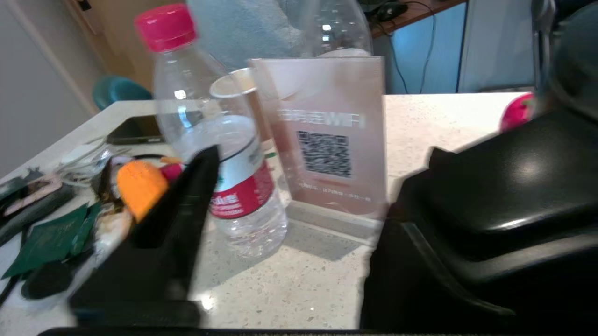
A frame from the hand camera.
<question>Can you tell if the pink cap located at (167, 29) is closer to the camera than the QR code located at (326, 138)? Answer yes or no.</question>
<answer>Yes</answer>
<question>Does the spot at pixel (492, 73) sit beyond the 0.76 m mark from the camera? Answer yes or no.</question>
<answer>Yes</answer>
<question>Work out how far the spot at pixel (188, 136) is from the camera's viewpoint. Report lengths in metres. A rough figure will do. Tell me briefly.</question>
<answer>I'd say 0.20 m.</answer>
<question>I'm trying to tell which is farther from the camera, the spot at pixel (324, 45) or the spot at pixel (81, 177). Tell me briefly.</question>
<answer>the spot at pixel (81, 177)</answer>
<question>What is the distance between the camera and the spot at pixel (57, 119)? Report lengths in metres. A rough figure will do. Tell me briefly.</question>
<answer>1.51 m from the camera.</answer>
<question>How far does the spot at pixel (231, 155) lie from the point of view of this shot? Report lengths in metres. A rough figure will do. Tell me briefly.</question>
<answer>0.21 m from the camera.</answer>
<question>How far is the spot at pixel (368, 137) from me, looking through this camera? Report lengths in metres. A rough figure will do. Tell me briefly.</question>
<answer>About 0.22 m from the camera.</answer>
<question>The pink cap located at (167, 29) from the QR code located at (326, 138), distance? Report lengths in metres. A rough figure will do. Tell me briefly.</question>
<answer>My estimate is 0.13 m.</answer>
